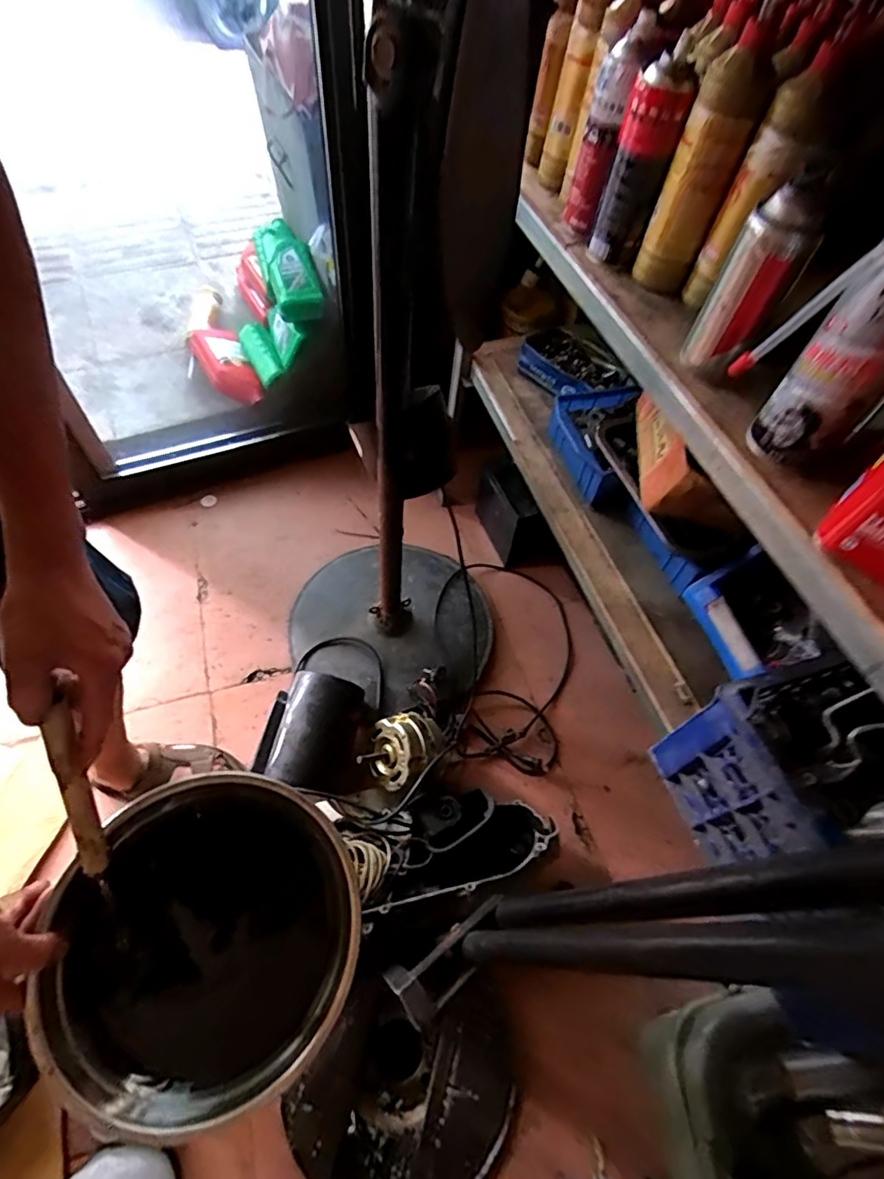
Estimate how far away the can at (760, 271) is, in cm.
46.2
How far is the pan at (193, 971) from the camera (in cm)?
48.3
